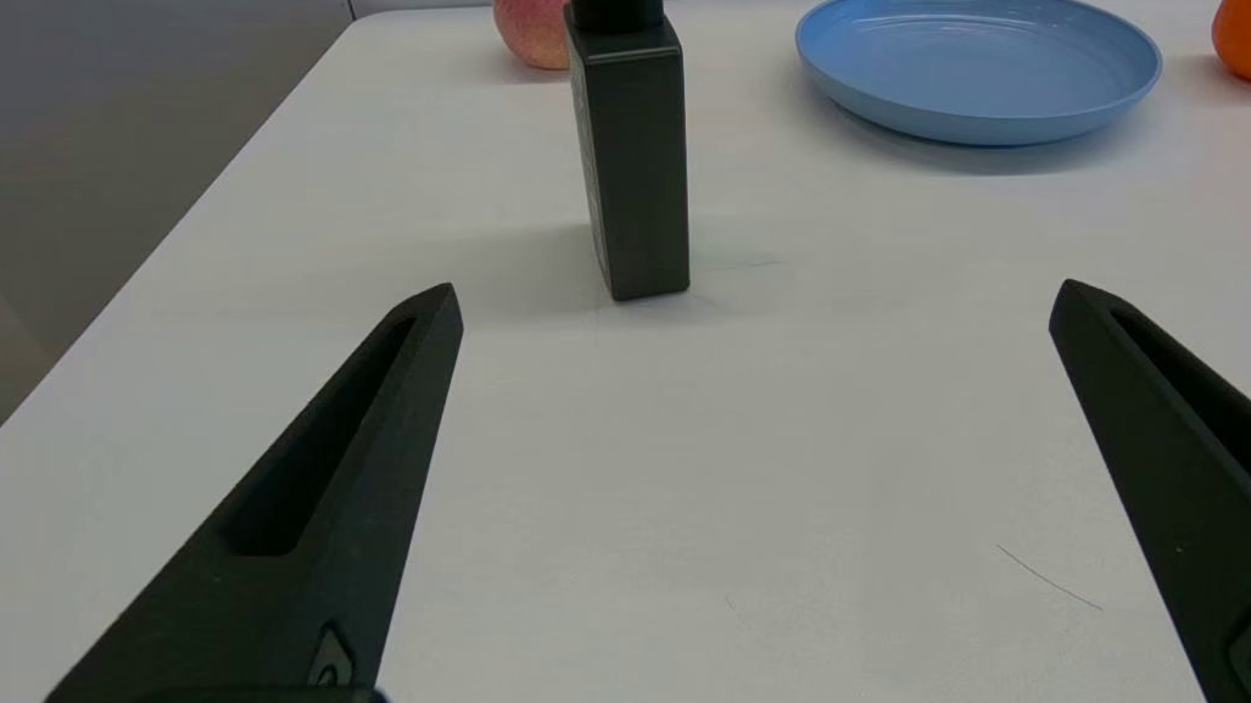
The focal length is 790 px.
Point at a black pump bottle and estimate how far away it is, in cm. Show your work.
Location: (627, 109)
Opposite edges: (574, 99), (685, 99)
Apparent span = 685 − 574 = 111 px
Real span ≈ 3.7 cm
Distance = focal length × real span ÷ apparent span = 790 × 3.7 ÷ 111 = 26.3 cm
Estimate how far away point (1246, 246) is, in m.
0.34
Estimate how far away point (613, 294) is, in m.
0.32
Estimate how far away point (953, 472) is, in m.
0.25
